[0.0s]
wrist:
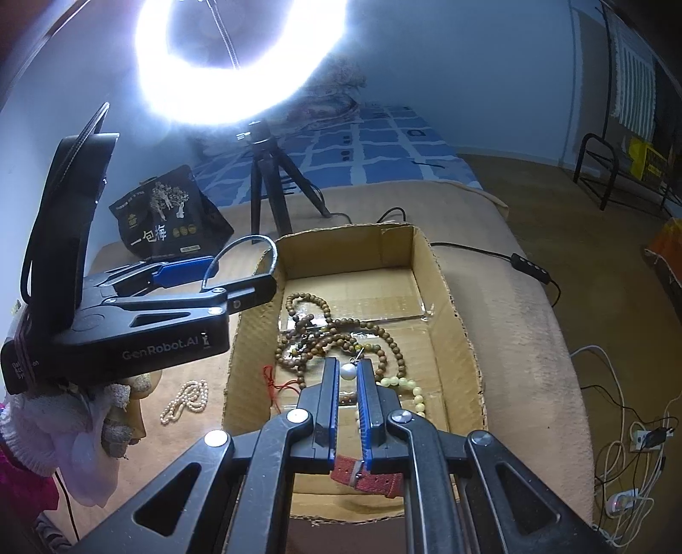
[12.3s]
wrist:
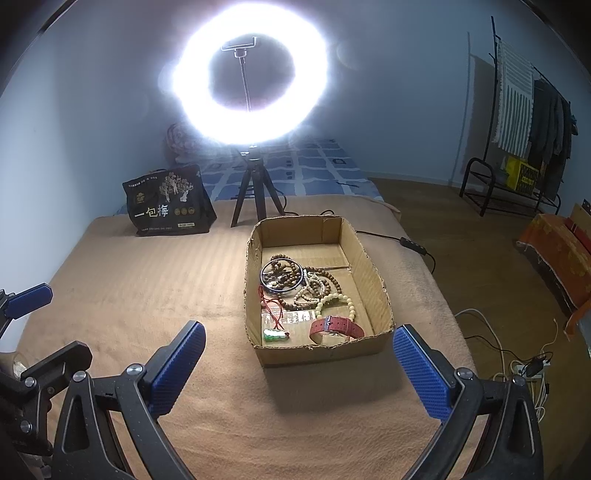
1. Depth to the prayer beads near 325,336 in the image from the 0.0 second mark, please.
Around 25.6 centimeters.
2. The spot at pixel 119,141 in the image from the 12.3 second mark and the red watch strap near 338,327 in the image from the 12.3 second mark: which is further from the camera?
The spot at pixel 119,141 in the image from the 12.3 second mark.
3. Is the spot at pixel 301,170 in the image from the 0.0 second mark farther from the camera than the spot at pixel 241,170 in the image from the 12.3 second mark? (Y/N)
N.
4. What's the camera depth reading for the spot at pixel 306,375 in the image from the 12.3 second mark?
Around 25.5 centimeters.
